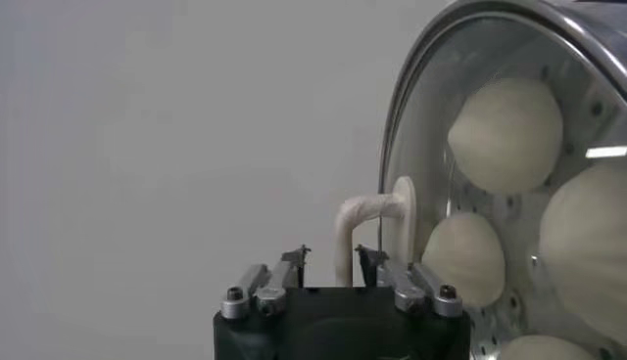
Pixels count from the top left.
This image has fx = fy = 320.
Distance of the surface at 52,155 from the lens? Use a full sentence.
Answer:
The distance between the lens and the surface at 52,155 is 46.4 centimetres.
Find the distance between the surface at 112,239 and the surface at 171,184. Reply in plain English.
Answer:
Straight-line distance, the surface at 112,239 to the surface at 171,184: 12.1 centimetres.
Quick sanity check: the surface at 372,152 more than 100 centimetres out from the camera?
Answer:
No
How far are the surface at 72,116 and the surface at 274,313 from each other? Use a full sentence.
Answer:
The Euclidean distance from the surface at 72,116 to the surface at 274,313 measures 48.5 centimetres.
